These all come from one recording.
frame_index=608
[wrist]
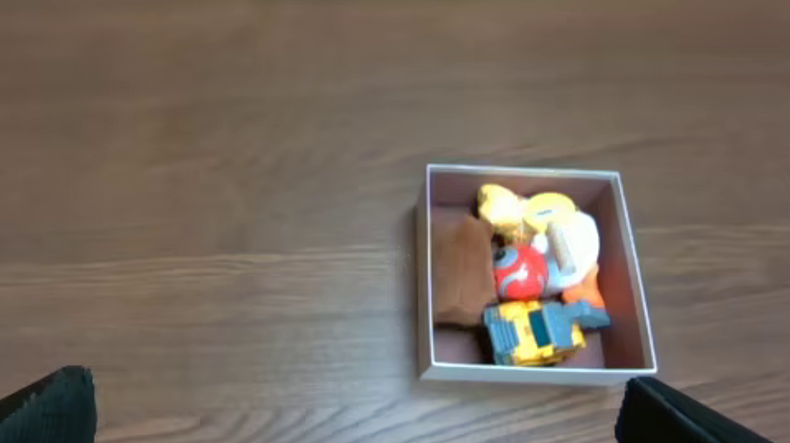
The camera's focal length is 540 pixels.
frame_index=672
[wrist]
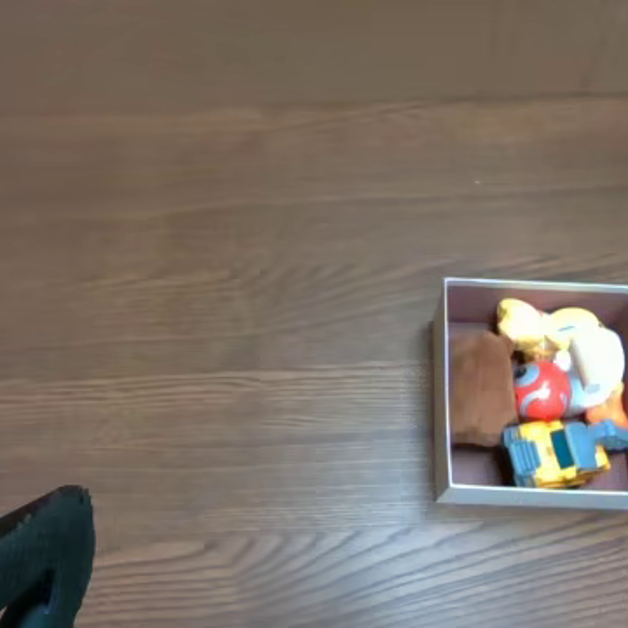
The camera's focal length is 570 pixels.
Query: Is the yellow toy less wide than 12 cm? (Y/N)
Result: Y
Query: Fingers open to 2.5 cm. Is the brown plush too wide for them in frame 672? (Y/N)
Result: Y
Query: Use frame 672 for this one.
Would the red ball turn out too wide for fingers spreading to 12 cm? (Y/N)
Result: N
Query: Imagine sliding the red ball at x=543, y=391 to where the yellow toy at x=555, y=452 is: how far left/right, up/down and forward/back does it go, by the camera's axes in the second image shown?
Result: right 0 cm, then down 5 cm, then back 3 cm
